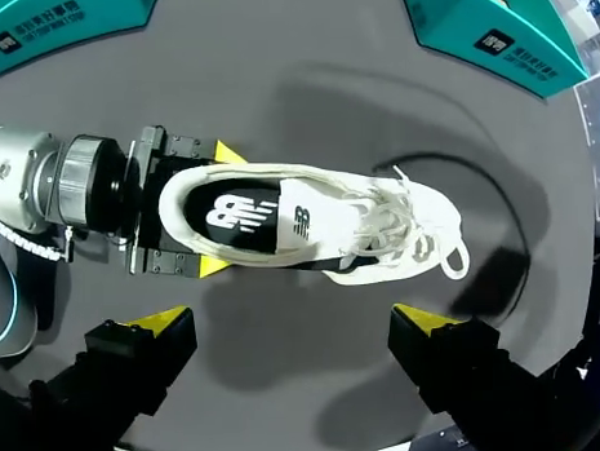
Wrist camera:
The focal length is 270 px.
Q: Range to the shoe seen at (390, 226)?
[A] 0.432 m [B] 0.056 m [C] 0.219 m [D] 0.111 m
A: [C] 0.219 m
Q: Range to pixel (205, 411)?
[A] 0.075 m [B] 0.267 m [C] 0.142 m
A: [B] 0.267 m
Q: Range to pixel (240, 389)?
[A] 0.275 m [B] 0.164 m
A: [A] 0.275 m
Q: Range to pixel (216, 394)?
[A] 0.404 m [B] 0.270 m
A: [B] 0.270 m
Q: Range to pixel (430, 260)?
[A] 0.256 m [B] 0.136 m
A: [A] 0.256 m
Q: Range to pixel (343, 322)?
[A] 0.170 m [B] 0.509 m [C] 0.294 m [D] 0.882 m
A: [C] 0.294 m
